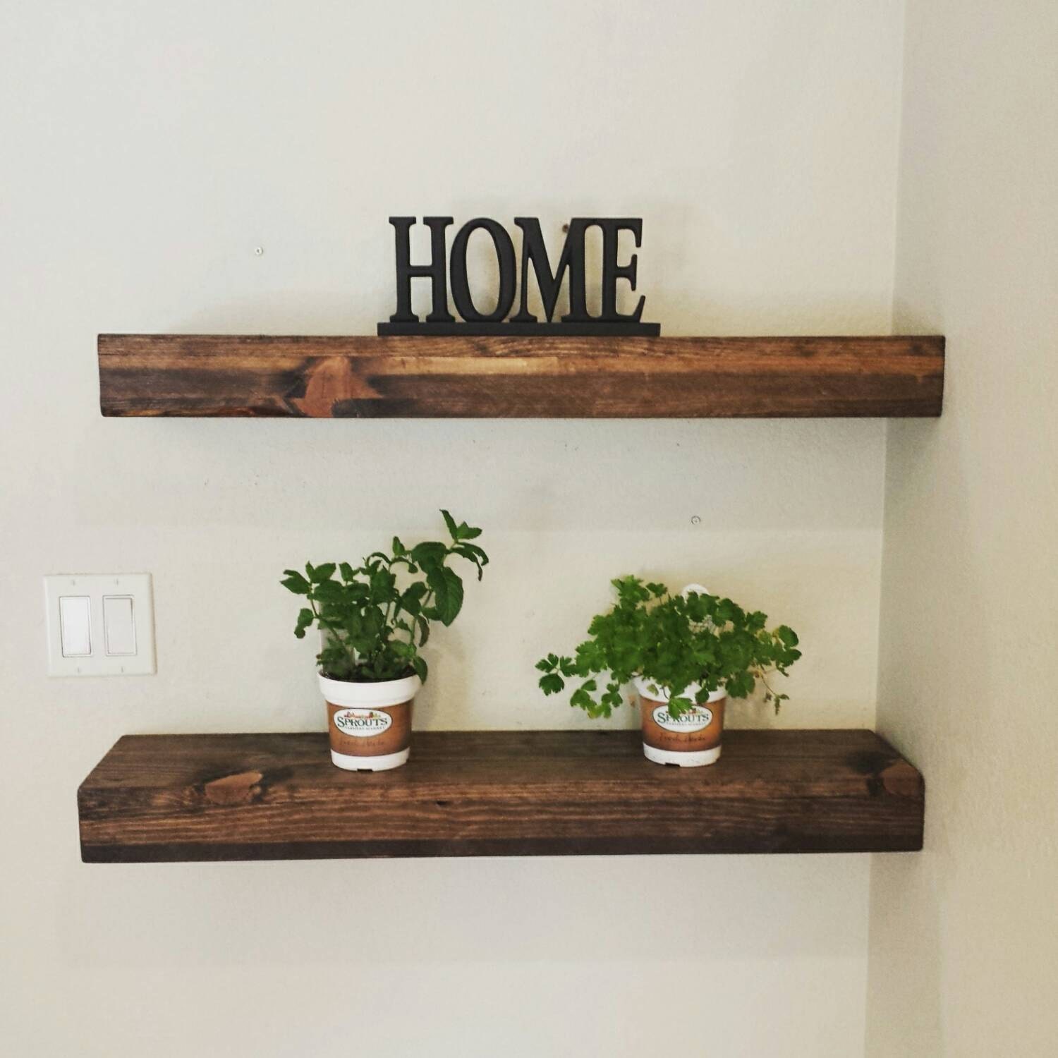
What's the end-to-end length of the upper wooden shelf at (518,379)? 0.83 m
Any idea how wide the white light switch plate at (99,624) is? 0.11 m
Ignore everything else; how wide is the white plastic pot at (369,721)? 0.09 m
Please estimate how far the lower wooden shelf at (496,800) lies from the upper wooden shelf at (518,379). 0.42 m
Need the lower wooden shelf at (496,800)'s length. 0.86 m
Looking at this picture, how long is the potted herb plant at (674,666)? 0.27 m
